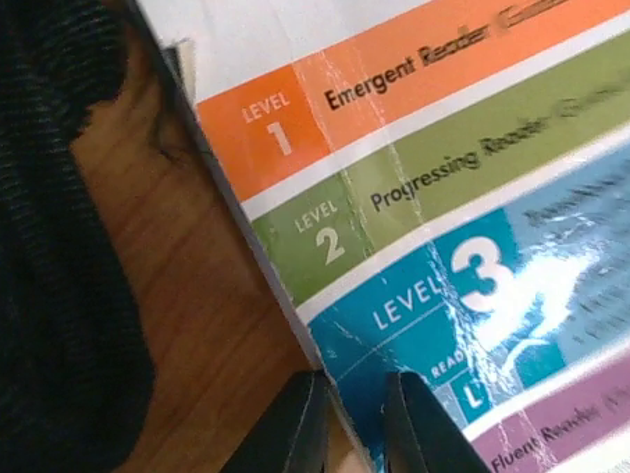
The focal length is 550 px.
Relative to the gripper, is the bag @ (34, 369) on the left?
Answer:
yep
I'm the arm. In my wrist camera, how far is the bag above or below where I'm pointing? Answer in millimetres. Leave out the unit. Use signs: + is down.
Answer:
-18
